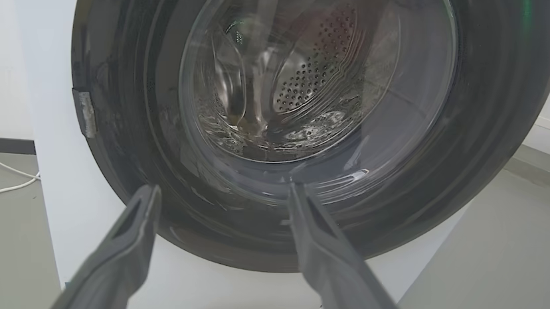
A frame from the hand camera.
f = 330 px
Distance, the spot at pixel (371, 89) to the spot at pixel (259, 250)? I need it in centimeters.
My estimate is 26.4 cm.
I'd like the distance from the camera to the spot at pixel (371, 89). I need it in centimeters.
Somewhere near 45.4 cm.
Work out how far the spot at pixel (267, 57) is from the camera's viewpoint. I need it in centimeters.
About 40.1 cm.
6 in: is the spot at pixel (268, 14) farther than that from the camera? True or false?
true
